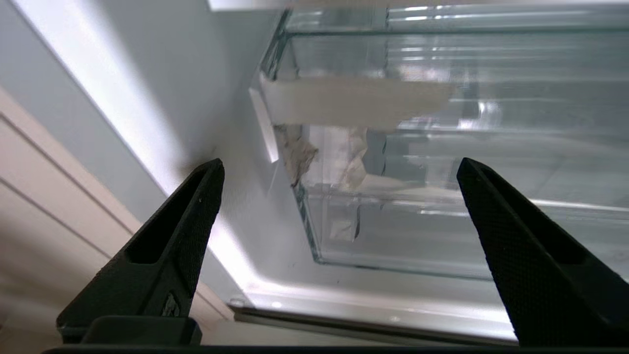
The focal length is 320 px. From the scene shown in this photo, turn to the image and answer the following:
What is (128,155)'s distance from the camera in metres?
0.116

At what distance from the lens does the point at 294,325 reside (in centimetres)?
24.1

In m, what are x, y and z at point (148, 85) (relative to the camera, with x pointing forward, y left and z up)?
(0.105, 0.055, 0.029)

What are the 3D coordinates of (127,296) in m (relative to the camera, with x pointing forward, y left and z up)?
(0.066, 0.039, -0.025)

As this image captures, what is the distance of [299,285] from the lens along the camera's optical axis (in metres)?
0.217

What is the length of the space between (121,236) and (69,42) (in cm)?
18.2

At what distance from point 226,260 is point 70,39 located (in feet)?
0.434

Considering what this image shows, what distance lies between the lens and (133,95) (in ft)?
0.341

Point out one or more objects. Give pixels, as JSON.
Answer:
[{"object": "fridge drawer", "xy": [443, 148]}]

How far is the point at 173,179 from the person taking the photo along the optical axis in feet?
0.399

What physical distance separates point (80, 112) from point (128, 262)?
6.0 cm

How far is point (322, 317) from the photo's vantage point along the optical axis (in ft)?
0.762

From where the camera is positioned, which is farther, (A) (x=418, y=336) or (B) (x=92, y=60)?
(A) (x=418, y=336)

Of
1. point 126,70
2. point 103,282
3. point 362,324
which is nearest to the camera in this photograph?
point 103,282

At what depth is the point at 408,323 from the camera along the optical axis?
21.9 centimetres

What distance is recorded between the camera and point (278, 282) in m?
0.217

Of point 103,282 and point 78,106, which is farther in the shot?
point 78,106

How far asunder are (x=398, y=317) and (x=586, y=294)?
0.167 meters
